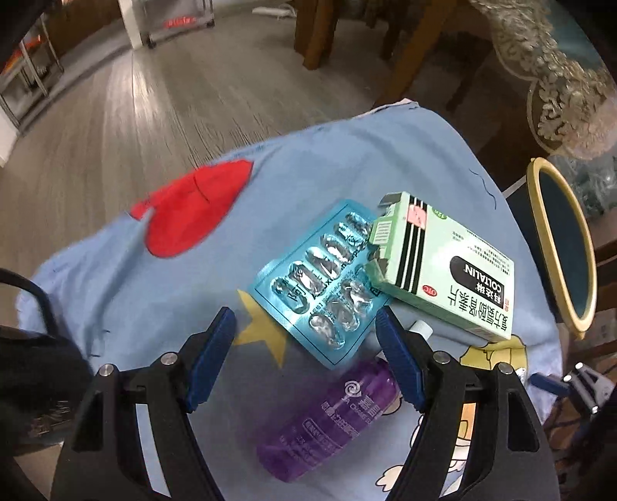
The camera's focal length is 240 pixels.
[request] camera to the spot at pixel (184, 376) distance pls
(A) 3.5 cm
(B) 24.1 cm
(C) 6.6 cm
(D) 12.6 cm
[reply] C
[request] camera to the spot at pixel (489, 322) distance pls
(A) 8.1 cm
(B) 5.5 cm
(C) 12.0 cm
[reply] C
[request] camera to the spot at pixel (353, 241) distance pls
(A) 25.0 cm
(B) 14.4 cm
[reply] B
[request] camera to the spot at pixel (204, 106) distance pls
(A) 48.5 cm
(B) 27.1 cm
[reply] A
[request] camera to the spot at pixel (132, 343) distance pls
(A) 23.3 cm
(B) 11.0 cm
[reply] B
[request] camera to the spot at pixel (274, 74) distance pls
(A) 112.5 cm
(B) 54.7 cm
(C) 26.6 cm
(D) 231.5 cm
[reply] B
